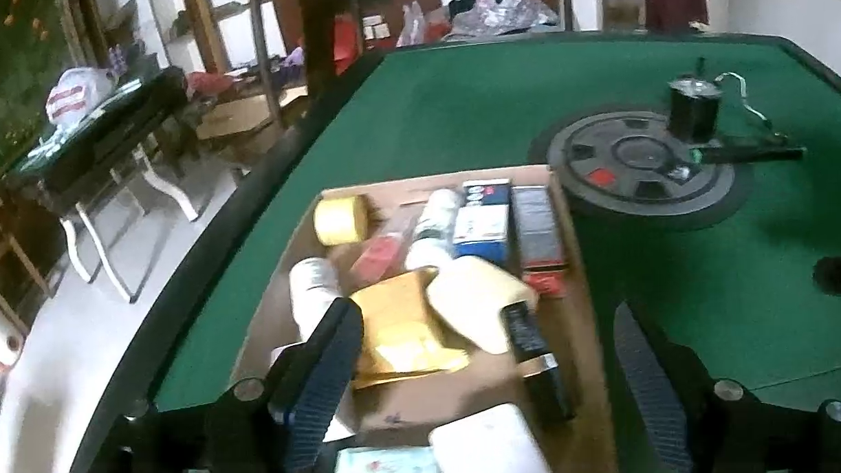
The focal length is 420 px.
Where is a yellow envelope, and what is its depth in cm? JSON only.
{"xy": [400, 337], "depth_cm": 22.4}
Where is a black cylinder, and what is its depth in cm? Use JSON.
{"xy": [692, 110], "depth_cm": 38.6}
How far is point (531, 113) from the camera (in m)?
0.493
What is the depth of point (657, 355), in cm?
8.2
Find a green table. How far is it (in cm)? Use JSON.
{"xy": [791, 281], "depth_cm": 24.6}
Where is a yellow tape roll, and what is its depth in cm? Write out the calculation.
Location: (342, 218)
Edge pixels: (338, 198), (343, 243)
Apparent size = sqrt((343 - 338)**2 + (243 - 198)**2) = 45 px
Actual size ~ 3.7 cm
Distance from the camera = focal length * actual size / apparent size = 420 * 3.7 / 45 = 34.5 cm
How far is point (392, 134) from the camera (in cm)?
49.2
